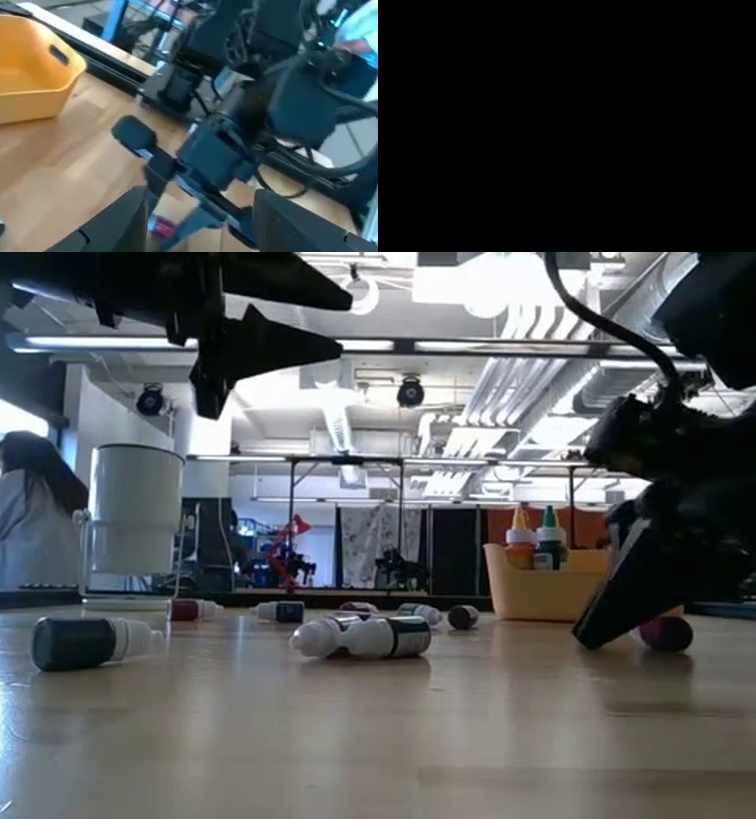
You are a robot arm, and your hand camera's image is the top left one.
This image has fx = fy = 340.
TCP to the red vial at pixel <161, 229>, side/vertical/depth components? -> left 2.6 cm, down 14.7 cm and forward 20.8 cm
